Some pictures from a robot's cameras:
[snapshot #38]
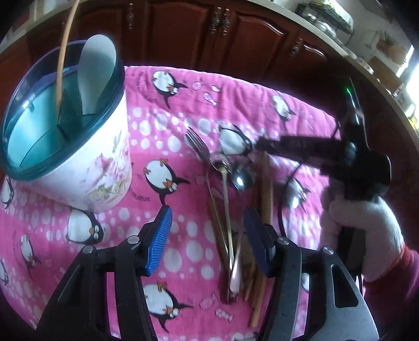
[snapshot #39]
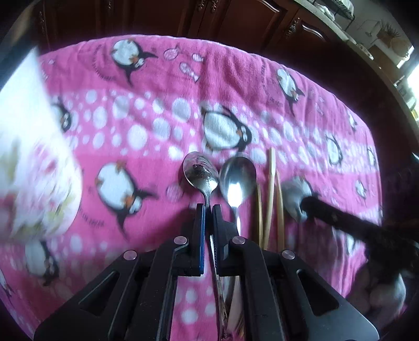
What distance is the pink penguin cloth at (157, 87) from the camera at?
about 0.137 metres
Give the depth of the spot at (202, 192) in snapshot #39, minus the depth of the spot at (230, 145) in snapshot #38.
-0.096 metres
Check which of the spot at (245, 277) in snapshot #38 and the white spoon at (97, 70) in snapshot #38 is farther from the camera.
the spot at (245, 277) in snapshot #38
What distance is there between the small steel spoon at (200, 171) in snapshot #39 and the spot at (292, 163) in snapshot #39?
about 0.111 metres
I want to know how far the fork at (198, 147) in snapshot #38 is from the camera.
about 0.210 metres
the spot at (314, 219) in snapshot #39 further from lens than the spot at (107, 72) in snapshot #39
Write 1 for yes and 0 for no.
1
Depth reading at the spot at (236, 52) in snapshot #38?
about 0.642 metres
